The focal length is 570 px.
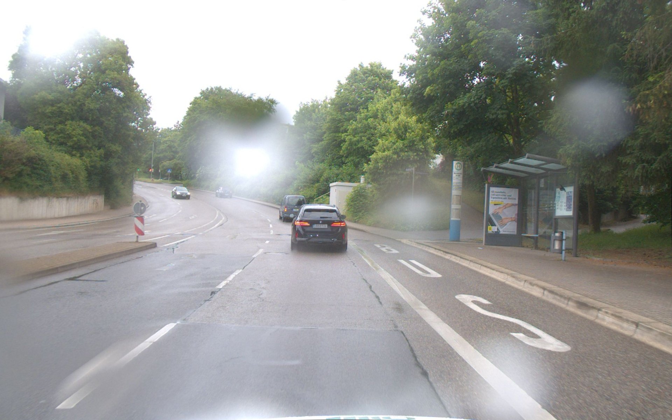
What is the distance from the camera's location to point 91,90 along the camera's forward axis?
39.2 metres

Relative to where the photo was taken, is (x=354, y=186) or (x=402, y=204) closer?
(x=402, y=204)

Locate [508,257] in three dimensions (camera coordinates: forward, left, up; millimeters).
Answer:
(16435, -4852, -1422)

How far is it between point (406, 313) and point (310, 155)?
64.8m

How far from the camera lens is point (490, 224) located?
22.0 meters

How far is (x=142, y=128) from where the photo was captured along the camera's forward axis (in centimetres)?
4556

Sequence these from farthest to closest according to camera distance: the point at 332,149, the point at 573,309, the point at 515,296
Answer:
the point at 332,149, the point at 515,296, the point at 573,309

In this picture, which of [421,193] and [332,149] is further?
[332,149]

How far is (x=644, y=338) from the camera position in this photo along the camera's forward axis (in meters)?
7.00

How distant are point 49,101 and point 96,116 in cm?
328

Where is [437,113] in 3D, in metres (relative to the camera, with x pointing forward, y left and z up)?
(23.84, -4.05, 3.74)

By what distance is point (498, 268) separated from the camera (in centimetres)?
1323

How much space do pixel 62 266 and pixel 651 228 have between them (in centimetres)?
2607

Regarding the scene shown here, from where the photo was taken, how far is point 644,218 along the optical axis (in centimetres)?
2591

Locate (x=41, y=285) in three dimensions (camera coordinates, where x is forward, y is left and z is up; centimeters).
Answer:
(1033, 548, -136)

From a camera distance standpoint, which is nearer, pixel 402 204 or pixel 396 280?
pixel 396 280

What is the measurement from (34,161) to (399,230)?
21241mm

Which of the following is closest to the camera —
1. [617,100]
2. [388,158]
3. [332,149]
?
[617,100]

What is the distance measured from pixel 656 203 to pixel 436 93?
10.3m

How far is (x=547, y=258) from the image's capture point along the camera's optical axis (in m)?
16.7

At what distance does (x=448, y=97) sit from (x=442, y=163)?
42.2 m

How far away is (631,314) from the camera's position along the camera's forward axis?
7640 mm

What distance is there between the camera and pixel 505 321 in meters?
7.93
